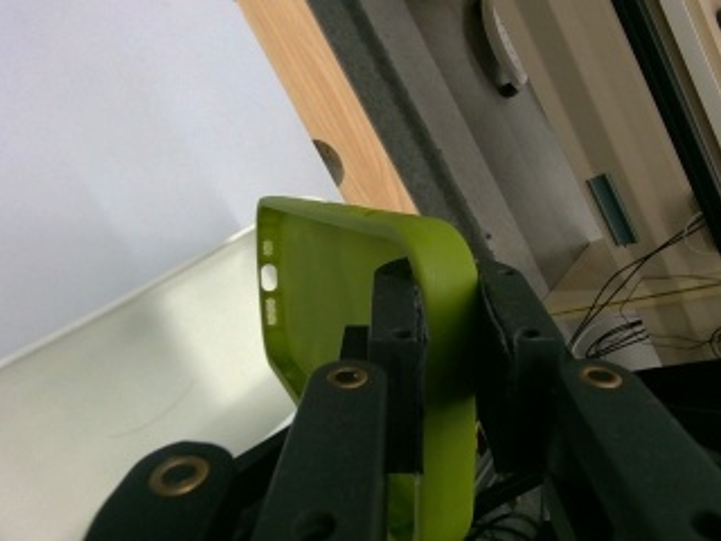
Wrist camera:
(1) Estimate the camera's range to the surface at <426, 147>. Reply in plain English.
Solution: From the lens, the surface at <426, 147> is about 150.7 cm away.
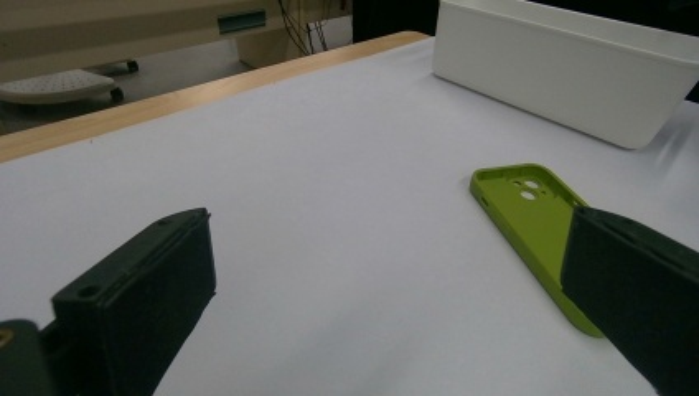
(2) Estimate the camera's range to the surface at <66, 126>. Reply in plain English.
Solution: From the lens, the surface at <66, 126> is about 38.0 cm away.
